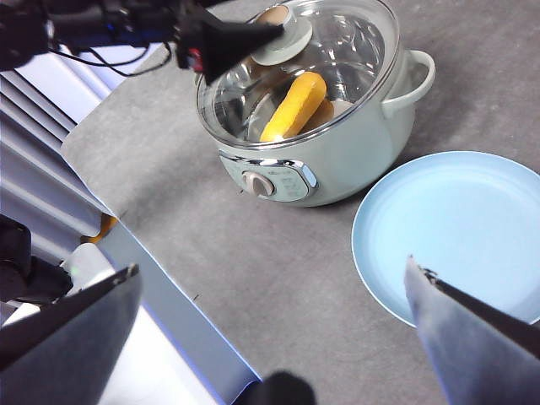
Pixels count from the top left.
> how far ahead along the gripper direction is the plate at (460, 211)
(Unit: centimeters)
25cm
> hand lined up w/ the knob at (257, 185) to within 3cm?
no
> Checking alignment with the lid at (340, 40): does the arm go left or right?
right
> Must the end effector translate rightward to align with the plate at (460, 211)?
yes
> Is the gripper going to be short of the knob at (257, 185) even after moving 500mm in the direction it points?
no
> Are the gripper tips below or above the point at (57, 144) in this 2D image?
below
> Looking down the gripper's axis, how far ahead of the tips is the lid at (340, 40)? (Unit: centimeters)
38cm
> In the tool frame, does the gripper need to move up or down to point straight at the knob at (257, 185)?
down
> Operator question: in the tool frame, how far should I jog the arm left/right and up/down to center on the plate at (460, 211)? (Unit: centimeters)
right: 19cm, then down: 8cm
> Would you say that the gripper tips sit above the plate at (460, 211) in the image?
no
